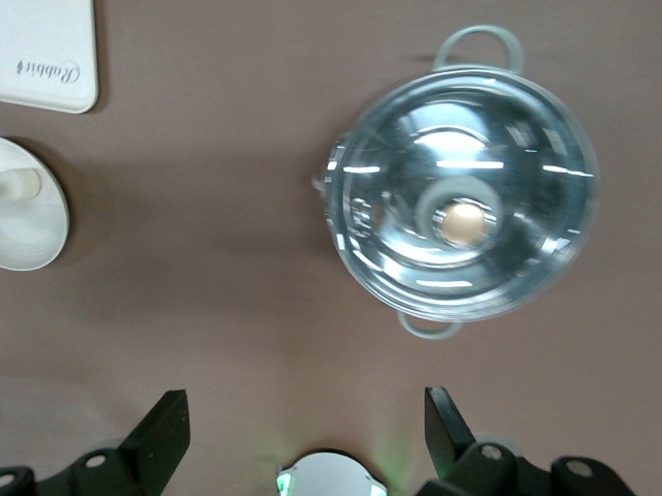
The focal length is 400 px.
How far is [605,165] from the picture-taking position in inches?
18.46

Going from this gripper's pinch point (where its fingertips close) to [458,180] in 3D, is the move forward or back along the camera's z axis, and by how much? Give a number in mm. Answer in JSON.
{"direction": "forward", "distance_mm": 177}

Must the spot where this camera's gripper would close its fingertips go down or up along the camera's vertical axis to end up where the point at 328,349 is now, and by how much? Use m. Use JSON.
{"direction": "down", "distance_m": 0.092}

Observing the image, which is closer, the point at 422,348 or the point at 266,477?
the point at 422,348

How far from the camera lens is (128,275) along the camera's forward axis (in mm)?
606

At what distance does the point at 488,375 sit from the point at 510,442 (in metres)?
0.132

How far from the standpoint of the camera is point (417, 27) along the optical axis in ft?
1.460

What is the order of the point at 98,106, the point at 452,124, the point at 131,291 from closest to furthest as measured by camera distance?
the point at 452,124 < the point at 98,106 < the point at 131,291

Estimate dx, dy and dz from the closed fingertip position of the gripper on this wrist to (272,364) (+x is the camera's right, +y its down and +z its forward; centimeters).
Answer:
(-8.5, 12.0, 46.4)

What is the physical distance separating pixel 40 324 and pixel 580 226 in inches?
31.10

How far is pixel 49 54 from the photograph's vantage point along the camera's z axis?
50.3 cm

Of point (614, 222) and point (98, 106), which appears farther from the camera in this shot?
point (98, 106)

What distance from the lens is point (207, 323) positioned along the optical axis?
61.8cm

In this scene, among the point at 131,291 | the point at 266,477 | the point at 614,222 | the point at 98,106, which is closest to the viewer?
the point at 614,222

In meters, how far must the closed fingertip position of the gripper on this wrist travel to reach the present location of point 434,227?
0.220

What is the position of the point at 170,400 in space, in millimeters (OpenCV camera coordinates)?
(-57, 52, 138)

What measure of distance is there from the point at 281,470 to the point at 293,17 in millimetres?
704

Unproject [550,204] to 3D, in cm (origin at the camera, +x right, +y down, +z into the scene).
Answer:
(21.4, -4.5, 39.1)

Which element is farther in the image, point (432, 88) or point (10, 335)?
point (10, 335)

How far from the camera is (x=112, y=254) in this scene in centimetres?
59.8

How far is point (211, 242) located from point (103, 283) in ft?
0.655

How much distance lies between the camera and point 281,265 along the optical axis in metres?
0.567

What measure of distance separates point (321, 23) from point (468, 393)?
0.543 metres

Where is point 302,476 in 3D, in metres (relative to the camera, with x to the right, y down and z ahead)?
(-0.051, 0.373, 0.652)

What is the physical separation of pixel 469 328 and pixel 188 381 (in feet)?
1.496

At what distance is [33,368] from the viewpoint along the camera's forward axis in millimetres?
697

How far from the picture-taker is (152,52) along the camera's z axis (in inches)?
19.32
